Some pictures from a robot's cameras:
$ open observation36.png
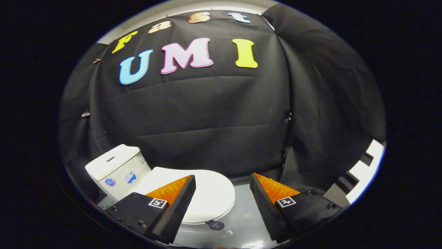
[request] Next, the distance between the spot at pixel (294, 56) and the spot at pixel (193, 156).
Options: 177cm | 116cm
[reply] 116cm
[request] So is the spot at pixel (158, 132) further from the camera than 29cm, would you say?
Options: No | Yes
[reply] Yes
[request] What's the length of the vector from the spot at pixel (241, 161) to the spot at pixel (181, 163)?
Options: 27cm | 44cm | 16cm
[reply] 44cm
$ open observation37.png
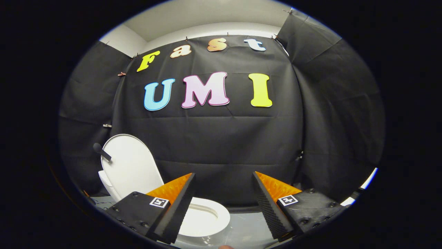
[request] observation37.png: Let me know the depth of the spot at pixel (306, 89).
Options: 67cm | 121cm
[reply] 67cm
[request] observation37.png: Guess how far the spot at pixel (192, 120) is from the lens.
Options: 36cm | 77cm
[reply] 77cm
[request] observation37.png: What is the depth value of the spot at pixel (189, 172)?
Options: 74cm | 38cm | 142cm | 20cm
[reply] 74cm
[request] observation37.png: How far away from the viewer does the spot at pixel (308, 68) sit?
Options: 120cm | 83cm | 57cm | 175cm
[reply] 57cm
